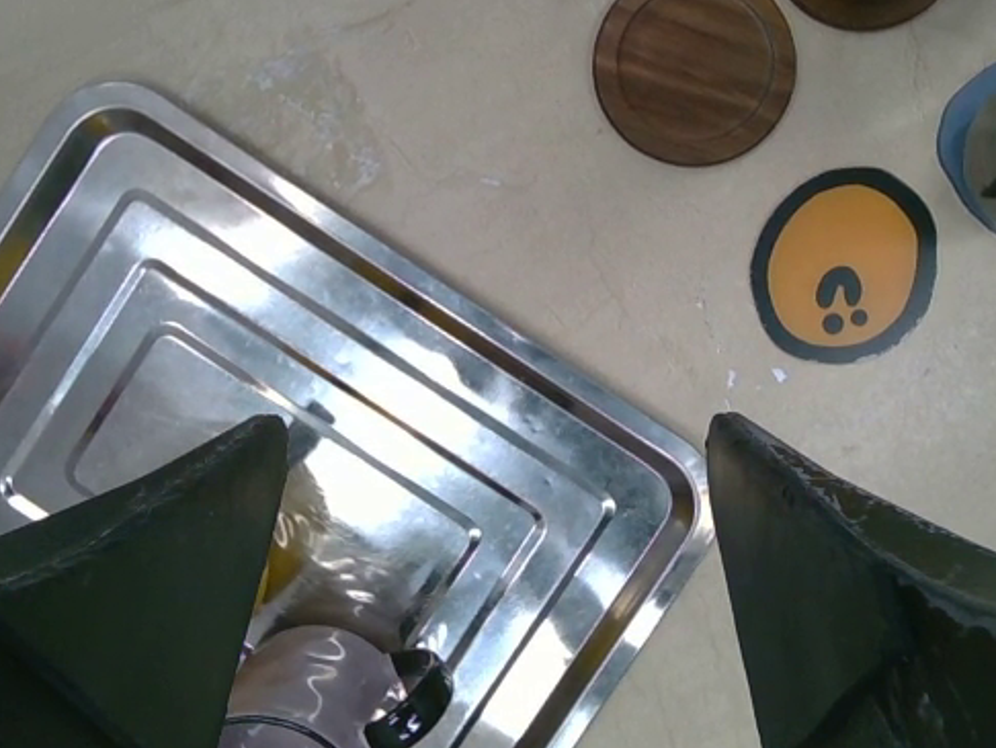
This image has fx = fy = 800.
Q: Pick the silver tray at x=490, y=417 as your reference: is the grey-blue coaster at x=953, y=128 to the left or to the right in the frame?
A: right
Q: In the image, does the silver tray at x=490, y=417 appear up or down from the grey-blue coaster at x=953, y=128?
A: down
